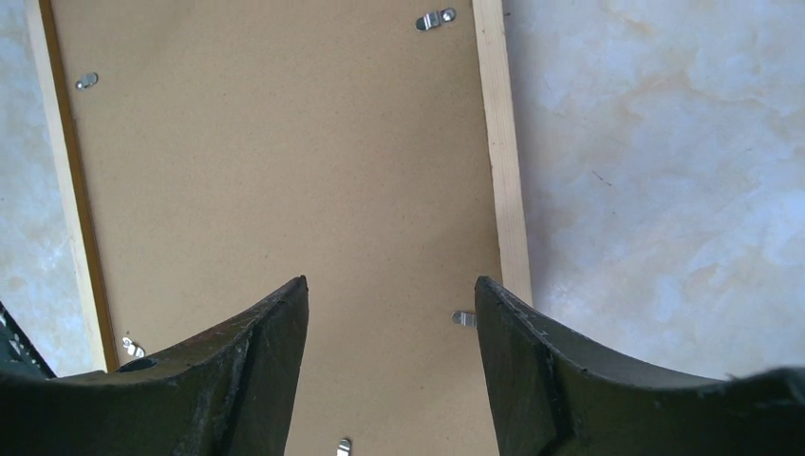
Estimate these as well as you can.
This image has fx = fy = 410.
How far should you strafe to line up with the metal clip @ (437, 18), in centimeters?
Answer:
Something like 2.4cm to the right.
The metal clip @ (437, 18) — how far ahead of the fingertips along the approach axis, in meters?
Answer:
Looks like 0.158m.
